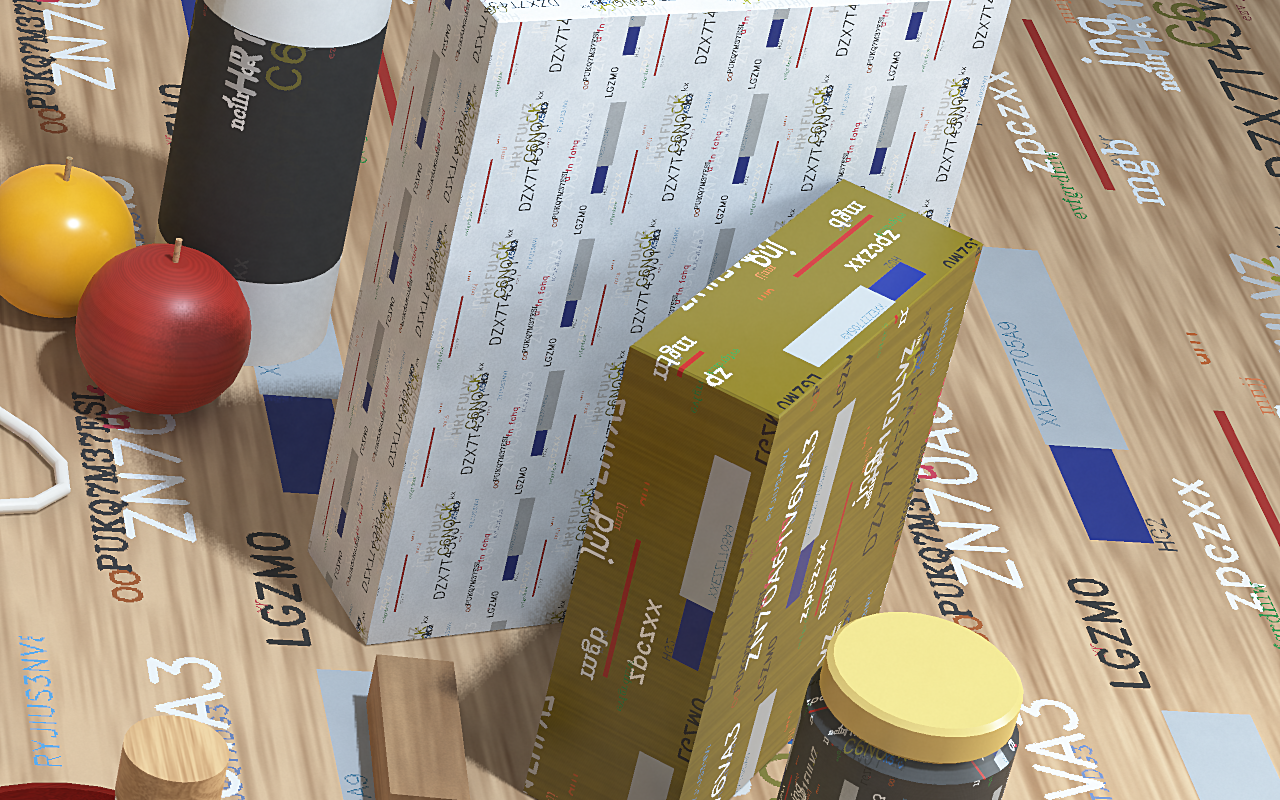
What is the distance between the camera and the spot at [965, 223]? Depth: 2.14 meters.
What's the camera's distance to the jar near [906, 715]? I'd estimate 1.58 meters.
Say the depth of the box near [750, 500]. The box near [750, 500] sits about 1.62 meters away.
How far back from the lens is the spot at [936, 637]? The camera is 1.62 meters from the spot at [936, 637].
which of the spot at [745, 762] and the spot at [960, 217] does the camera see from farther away The spot at [960, 217].
